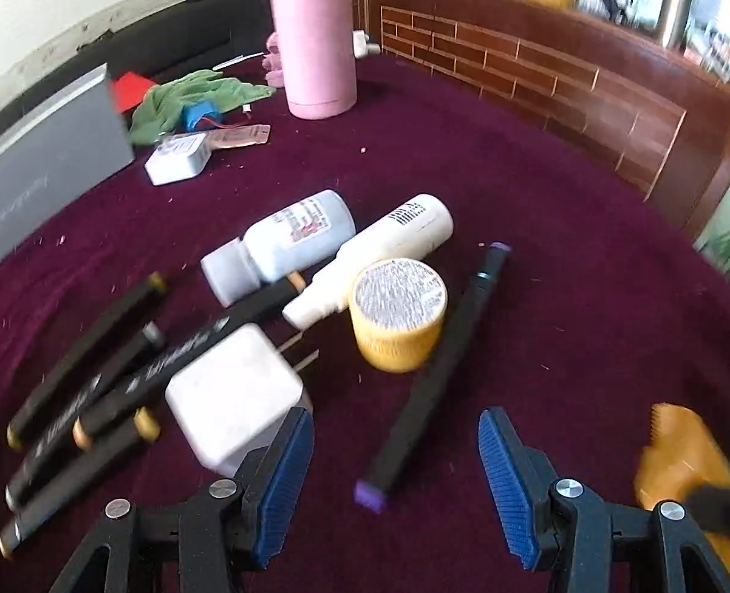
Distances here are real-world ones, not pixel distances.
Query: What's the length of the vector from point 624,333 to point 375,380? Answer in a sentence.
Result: Taking depth into account, point 624,333 and point 375,380 are 140 millimetres apart.
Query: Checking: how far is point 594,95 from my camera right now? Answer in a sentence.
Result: Seen from the camera, point 594,95 lies at a depth of 592 millimetres.
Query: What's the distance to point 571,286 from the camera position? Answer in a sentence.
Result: Point 571,286 has a depth from the camera of 190 millimetres.
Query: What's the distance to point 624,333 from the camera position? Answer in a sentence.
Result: Point 624,333 sits 169 millimetres from the camera.
